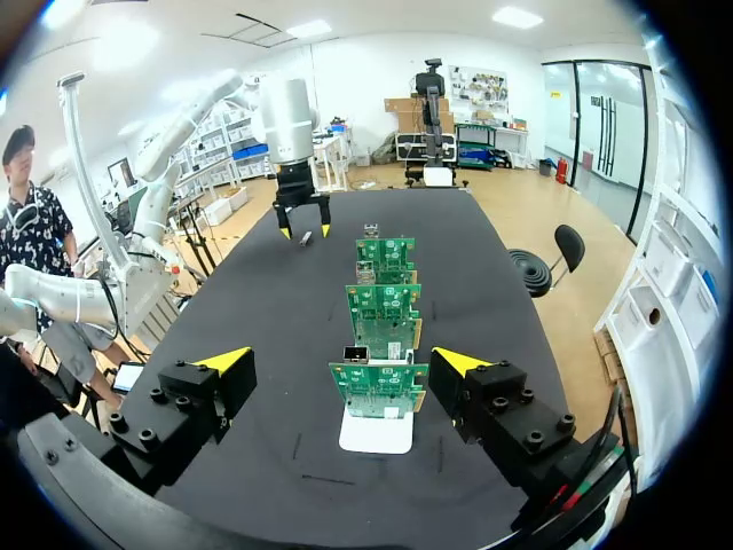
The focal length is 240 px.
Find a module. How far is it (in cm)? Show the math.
Location: (385, 321)
Opposite edges: (353, 323), (420, 320)
Size in the image = √((420 - 353)² + (323 - 320)²) = 67 px
Real size ≈ 6.8 cm
Depth = focal length × real size / size in the image = 240 × 6.8 / 67 = 24.4 cm
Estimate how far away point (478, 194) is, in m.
2.439
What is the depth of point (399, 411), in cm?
20.0
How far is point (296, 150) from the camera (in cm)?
42.6
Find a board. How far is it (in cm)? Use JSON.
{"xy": [375, 390], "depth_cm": 17.0}
